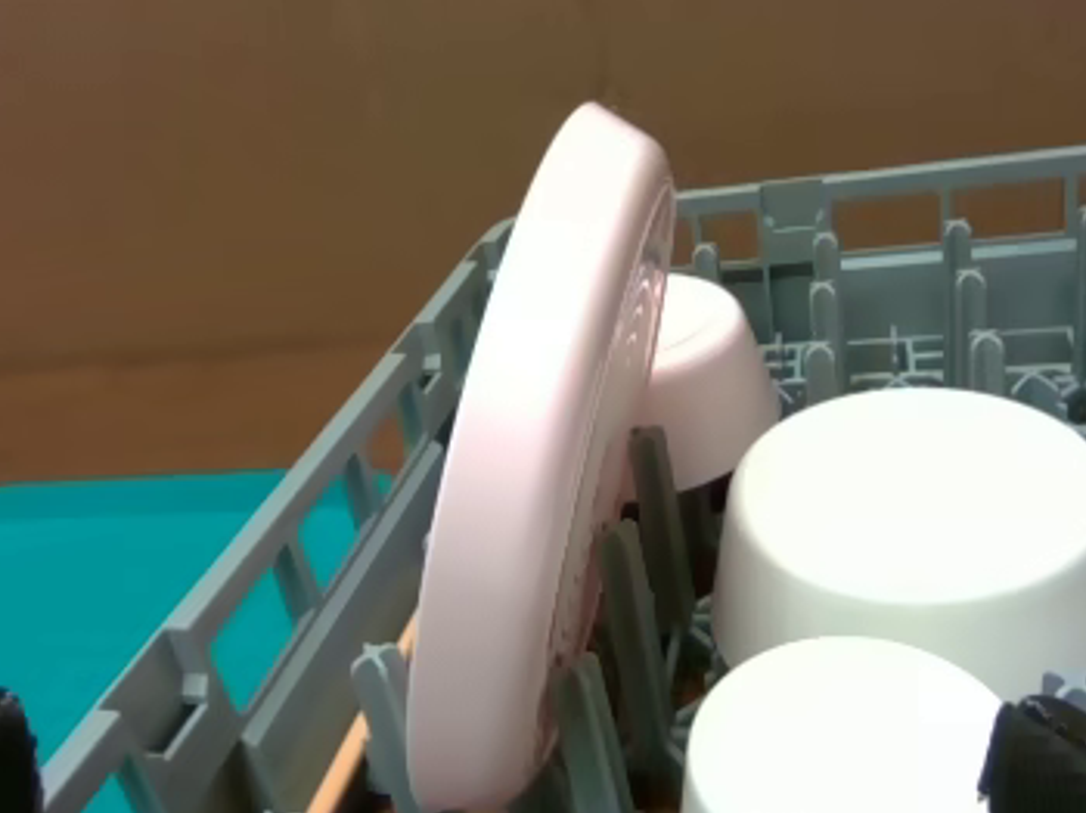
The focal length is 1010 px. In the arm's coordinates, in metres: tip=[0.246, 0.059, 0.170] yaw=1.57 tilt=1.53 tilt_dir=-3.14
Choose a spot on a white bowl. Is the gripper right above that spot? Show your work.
White bowl: pixel (926, 532)
Going straight down, the gripper lands: below the image
Error right in the image: about 0.084 m
Error up in the image: about 0.134 m
Image right, in the arm's axes = (cos(yaw), sin(yaw)) = (cos(1.57), sin(1.57)) = (0.001, 1.000)
Image up, in the arm's axes = (-sin(yaw), cos(yaw)) = (-1.000, 0.001)
Move = error right * image right + error up * image up = 0.084 * (0.001, 1.000) + 0.134 * (-1.000, 0.001) = (-0.134, 0.084) m
New position = tip + move = (0.246, 0.059) + (-0.134, 0.084) = (0.112, 0.143) m
Distance to move = sqrt((-0.134)^2 + 0.084^2) = 0.158 m
Lined up (within 0.02 m)? 0.158 >= 0.02, so no
